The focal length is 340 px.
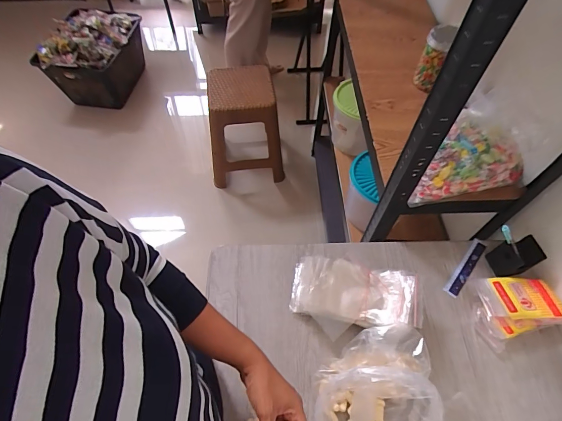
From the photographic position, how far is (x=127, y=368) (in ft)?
0.769

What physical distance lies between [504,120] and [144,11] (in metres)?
2.312

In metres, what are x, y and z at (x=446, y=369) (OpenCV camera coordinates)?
(0.299, 0.288, 0.610)

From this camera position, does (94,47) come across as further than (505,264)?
Yes

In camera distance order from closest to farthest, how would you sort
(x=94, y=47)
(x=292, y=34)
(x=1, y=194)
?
(x=1, y=194) → (x=94, y=47) → (x=292, y=34)

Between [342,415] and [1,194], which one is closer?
[1,194]

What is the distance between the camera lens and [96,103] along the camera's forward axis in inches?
74.80

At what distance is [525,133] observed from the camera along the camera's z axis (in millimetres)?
595

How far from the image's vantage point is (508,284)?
664mm

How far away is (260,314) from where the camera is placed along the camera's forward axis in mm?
658

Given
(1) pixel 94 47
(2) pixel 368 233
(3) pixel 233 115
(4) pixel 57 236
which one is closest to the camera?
(4) pixel 57 236

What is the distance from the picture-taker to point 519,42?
22.35 inches

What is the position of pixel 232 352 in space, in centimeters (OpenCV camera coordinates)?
(-6.7, 19.5, 46.4)

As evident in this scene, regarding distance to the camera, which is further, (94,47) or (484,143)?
(94,47)

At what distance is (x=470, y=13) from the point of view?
0.402 meters

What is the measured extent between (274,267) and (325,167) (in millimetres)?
1131

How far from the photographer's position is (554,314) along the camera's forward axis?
0.625 m

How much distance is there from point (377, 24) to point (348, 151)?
415mm

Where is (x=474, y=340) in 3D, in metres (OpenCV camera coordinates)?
(0.367, 0.246, 0.638)

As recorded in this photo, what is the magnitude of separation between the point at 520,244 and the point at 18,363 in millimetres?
799

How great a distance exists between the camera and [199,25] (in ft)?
6.948

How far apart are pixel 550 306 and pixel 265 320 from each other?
53.9cm

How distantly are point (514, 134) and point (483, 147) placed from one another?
0.050 metres
